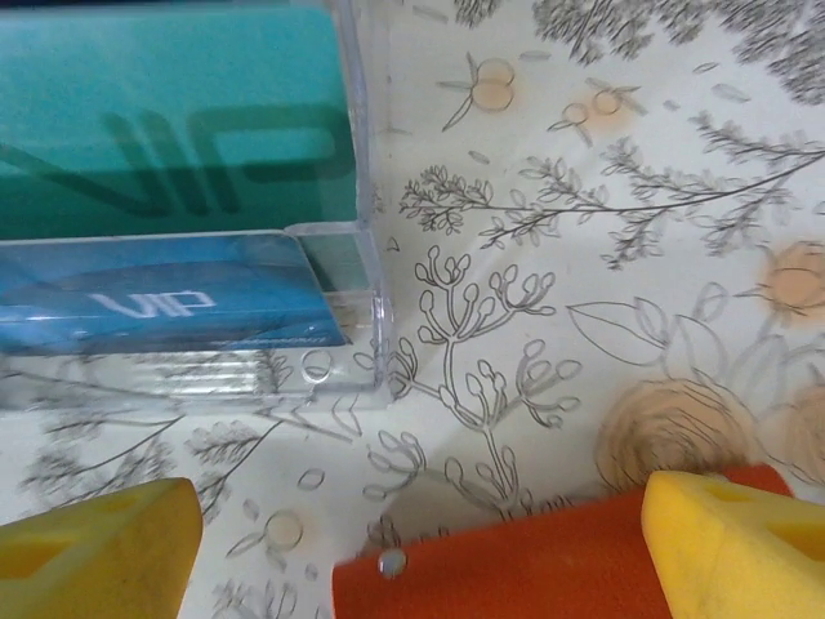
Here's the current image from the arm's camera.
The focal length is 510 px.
Toward the blue VIP credit card at 233,290, the silver snap at 393,560 must move in the image in this vertical direction: up.
As seen in the photo, from the gripper the blue VIP credit card at 233,290 is off to the left.
Horizontal move in the image needed to bring the silver snap at 393,560 to the blue VIP credit card at 233,290: left.
